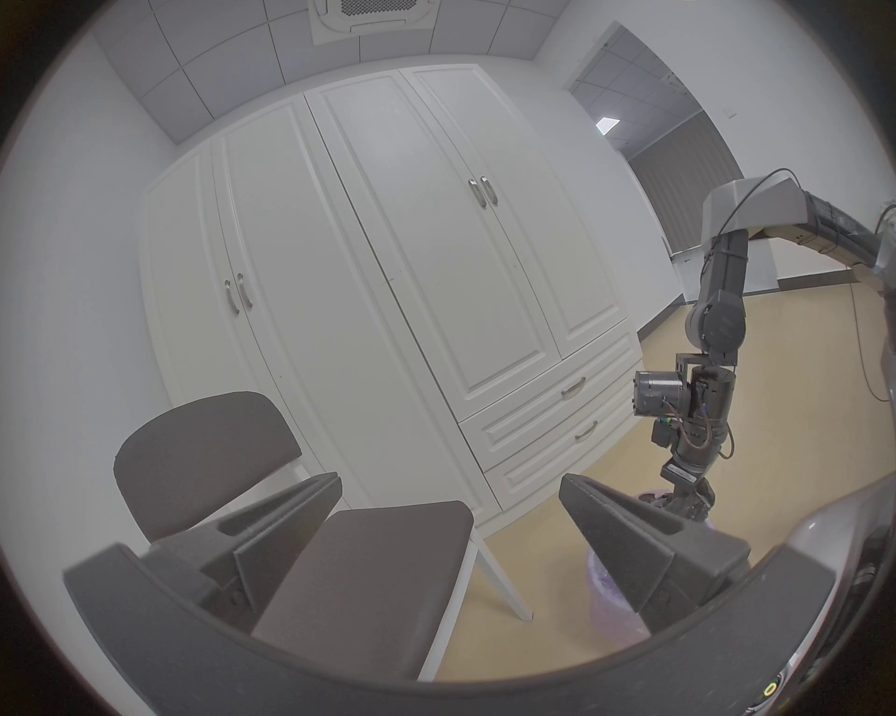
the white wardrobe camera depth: 24.9 inches
